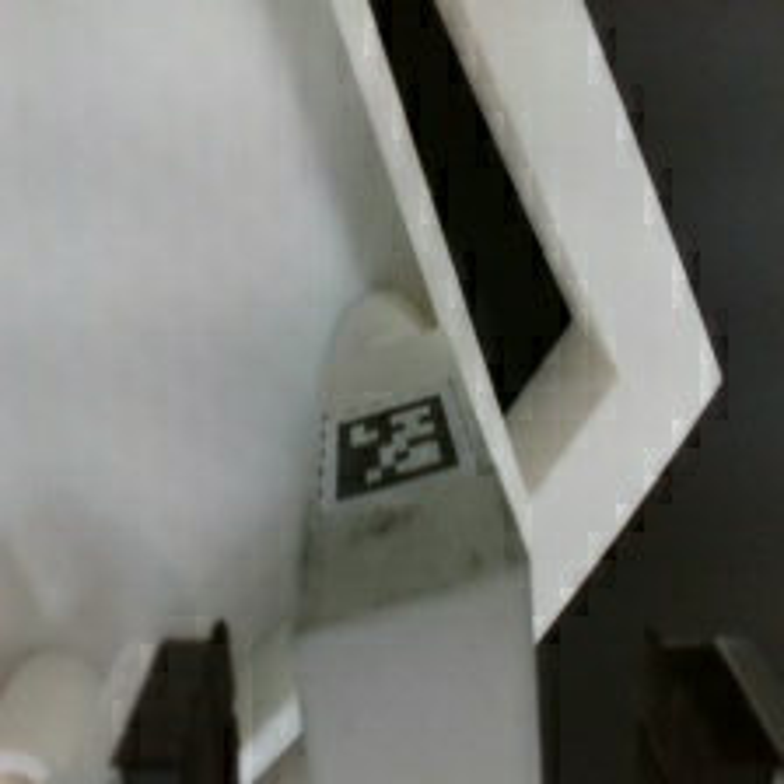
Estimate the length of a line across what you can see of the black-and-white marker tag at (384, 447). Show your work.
Actual span ≈ 2.5 cm
Edges: (323, 465), (465, 426)
Apparent span = √((465 − 323)² + (465 − 426)²) = 147 px
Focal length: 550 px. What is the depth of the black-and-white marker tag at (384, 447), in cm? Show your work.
Depth = focal length × actual span / apparent span = 550 × 2.5 / 147 = 9.4 cm
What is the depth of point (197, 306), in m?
0.148
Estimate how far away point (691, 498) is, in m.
0.175
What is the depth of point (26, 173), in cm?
13.8
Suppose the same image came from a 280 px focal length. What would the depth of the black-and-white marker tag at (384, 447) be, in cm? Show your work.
Depth = focal length × actual span / apparent span = 280 × 2.5 / 147 = 4.8 cm
